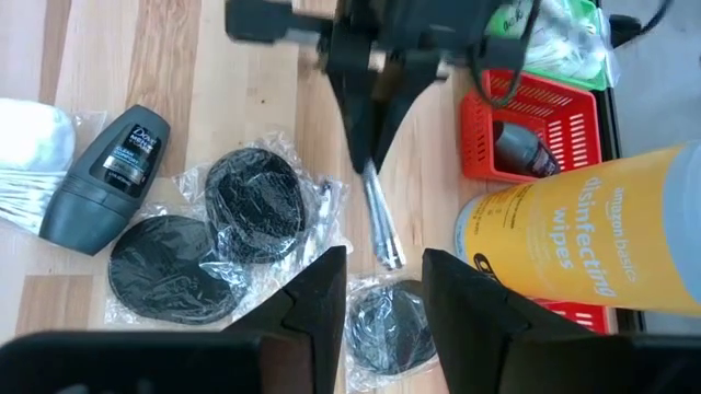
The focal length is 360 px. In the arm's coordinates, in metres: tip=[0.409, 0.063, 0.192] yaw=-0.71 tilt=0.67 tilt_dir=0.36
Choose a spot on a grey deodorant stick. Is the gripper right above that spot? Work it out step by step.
Grey deodorant stick: pixel (110, 180)
Where the gripper would land: (278, 270)
Gap right in the image ≈ -0.117 m
Gap up in the image ≈ 0.055 m
Image right, in the arm's axes = (cos(yaw), sin(yaw)) = (cos(-0.71), sin(-0.71)) = (0.758, -0.652)
Image up, in the arm's axes = (-sin(yaw), cos(yaw)) = (0.652, 0.758)
Move = gap right * image right + gap up * image up = -0.117 * (0.758, -0.652) + 0.055 * (0.652, 0.758) = (-0.053, 0.118) m
New position = tip + move = (0.409, 0.063) + (-0.053, 0.118) = (0.356, 0.181) m
Distance to move = sqrt((-0.053)^2 + 0.118^2) = 0.129 m
Lined up (within 0.02 m)? 0.129 >= 0.02, so no
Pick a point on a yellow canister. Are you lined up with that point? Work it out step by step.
Yellow canister: pixel (571, 236)
Where the gripper would land: (278, 270)
Gap right in the image ≈ 0.175 m
Gap up in the image ≈ 0.022 m
Image right, in the arm's axes = (cos(yaw), sin(yaw)) = (cos(-0.71), sin(-0.71)) = (0.758, -0.652)
Image up, in the arm's axes = (-sin(yaw), cos(yaw)) = (0.652, 0.758)
Move = gap right * image right + gap up * image up = 0.175 * (0.758, -0.652) + 0.022 * (0.652, 0.758) = (0.147, -0.097) m
New position = tip + move = (0.409, 0.063) + (0.147, -0.097) = (0.556, -0.034) m
Distance to move = sqrt(0.147^2 + (-0.097)^2) = 0.176 m
Lined up (within 0.02 m)? 0.176 >= 0.02, so no
